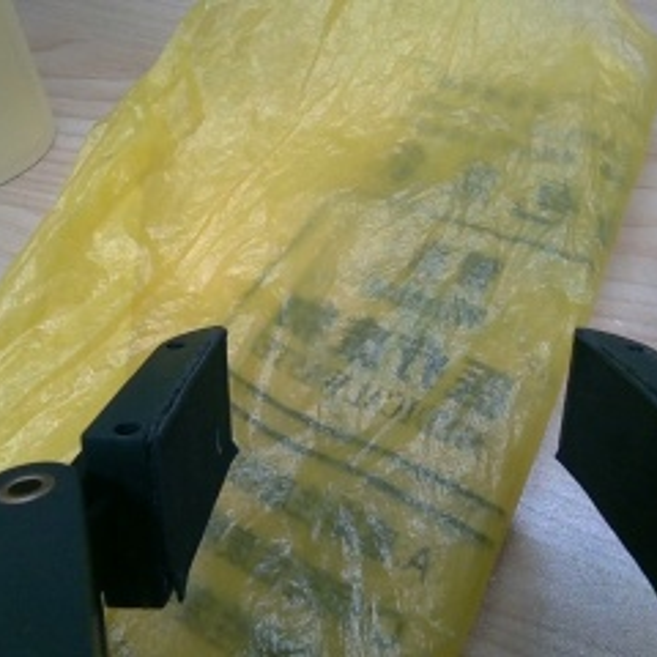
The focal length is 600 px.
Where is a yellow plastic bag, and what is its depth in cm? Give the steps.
Position in the image: (370, 275)
Edges: (32, 242), (544, 427)
Size in the image = sqrt((544 - 32)^2 + (427 - 242)^2) = 544 px
Actual size: about 12.7 cm
Depth = focal length * actual size / size in the image = 600 * 12.7 / 544 = 14.0 cm
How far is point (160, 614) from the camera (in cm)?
10.4
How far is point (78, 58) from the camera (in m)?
0.215
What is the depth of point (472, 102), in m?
0.172
